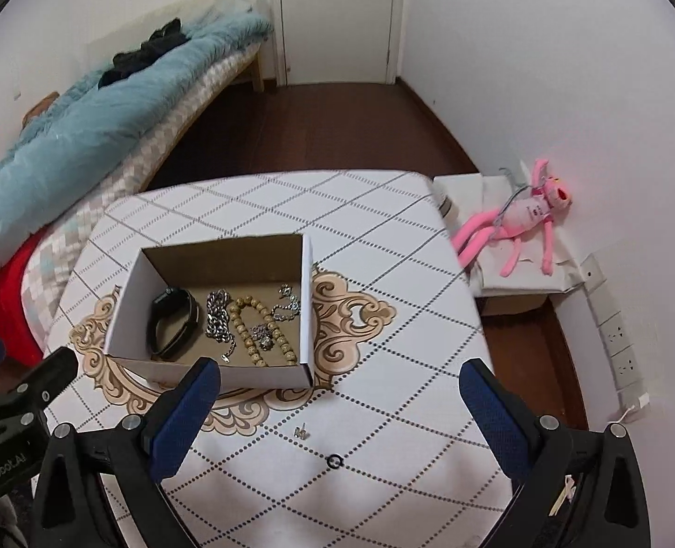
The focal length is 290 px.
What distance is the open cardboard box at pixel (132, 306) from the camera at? about 0.223 m
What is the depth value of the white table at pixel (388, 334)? about 0.271 m
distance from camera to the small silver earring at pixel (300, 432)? about 0.217 m
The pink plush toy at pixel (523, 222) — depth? about 0.651 m
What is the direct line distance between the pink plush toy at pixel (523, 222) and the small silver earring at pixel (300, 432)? about 0.741 m
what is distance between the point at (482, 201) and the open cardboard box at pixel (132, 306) about 0.855 m
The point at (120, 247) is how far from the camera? about 0.337 m
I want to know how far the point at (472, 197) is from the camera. about 0.761 m
